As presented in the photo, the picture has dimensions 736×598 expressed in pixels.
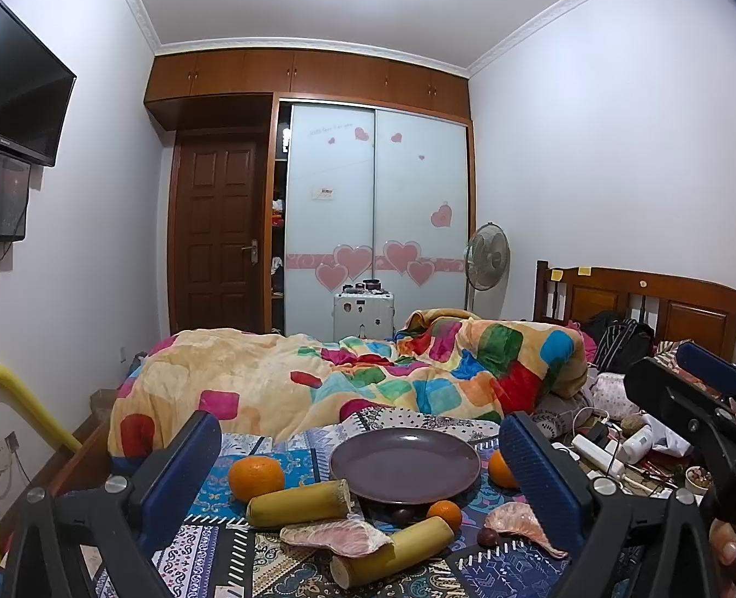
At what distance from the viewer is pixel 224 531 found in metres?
0.26

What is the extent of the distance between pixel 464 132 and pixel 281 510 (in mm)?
2793

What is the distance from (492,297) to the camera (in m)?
2.28

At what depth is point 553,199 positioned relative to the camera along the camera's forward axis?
1658 mm

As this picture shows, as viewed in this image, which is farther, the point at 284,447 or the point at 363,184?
the point at 363,184

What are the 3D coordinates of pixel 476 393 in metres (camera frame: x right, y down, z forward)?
(0.265, 0.228, 0.768)

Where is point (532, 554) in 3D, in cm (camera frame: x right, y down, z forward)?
(15.9, 23.9, 22.0)

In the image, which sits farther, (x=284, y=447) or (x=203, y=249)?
(x=203, y=249)

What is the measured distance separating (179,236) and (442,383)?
2.56m

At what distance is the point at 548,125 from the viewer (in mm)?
1585

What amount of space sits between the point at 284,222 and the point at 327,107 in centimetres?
92.0

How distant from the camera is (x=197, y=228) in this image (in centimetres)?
252.9

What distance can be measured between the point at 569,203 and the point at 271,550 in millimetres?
1914

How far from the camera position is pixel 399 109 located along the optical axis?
2243 mm

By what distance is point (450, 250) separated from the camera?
246.7 centimetres

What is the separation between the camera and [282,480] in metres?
0.33

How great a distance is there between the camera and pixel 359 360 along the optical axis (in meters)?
1.14

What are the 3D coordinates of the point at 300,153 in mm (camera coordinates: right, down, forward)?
(-461, -1021, 2161)

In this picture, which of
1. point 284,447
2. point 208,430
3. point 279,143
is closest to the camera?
point 208,430

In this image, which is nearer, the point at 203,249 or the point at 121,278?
the point at 121,278

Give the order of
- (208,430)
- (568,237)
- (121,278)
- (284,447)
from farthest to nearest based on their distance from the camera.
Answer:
(121,278)
(568,237)
(284,447)
(208,430)

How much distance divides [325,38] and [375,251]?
5.666 ft

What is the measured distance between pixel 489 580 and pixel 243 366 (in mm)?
783
